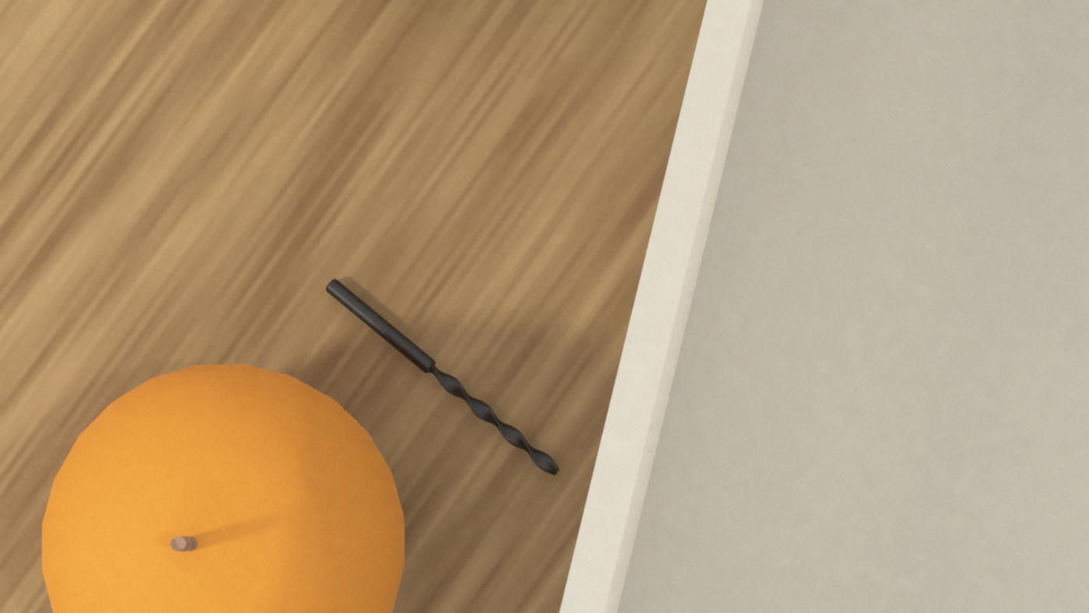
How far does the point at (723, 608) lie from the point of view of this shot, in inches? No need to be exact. around 17 inches
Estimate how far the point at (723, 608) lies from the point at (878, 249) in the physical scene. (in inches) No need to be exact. around 3 inches
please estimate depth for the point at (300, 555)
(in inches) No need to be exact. around 15 inches
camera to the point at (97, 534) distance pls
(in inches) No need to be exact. around 15 inches
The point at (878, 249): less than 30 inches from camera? yes
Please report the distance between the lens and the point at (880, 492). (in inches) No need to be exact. around 17 inches
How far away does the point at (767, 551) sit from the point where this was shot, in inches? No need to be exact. around 17 inches
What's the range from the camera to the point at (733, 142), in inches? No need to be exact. around 17 inches
